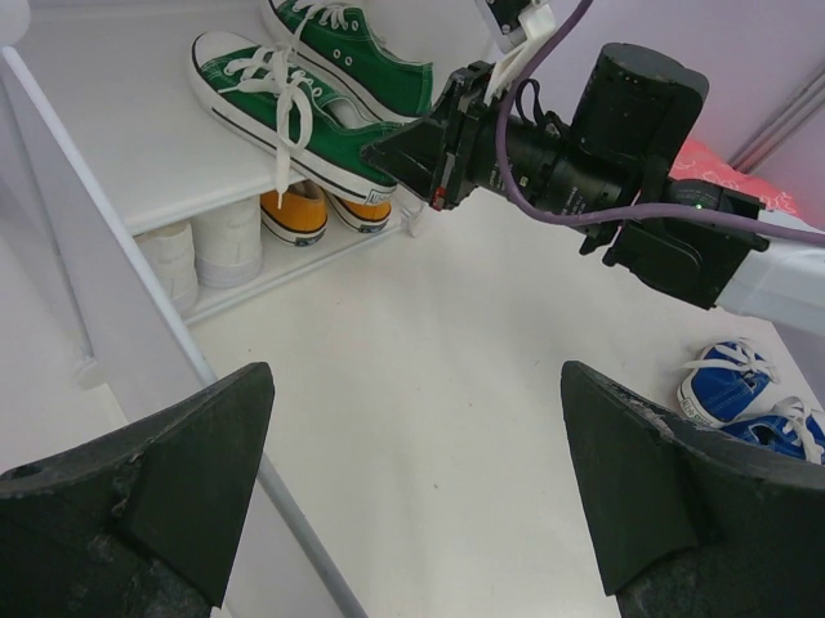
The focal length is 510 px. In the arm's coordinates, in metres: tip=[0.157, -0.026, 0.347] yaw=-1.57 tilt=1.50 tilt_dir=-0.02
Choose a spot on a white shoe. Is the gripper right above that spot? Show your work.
White shoe: at (227, 232)
Going straight down, the gripper lands at: (275, 559)
Offset right in the picture ≈ -0.095 m
Offset up in the picture ≈ 0.255 m
Picture right, in the arm's axes = (cos(yaw), sin(yaw)) = (cos(-1.57), sin(-1.57)) = (0.001, -1.000)
Picture up, in the arm's axes = (-sin(yaw), cos(yaw)) = (1.000, 0.001)
Move = offset right × picture right + offset up × picture up = -0.095 × (0.001, -1.000) + 0.255 × (1.000, 0.001) = (0.255, 0.095) m
Target = tip + move = (0.157, -0.026) + (0.255, 0.095) = (0.412, 0.069) m
Length of the move = √(0.255² + 0.095²) = 0.272 m
Lined up (within 0.02 m)? 0.272 ≥ 0.02, so no
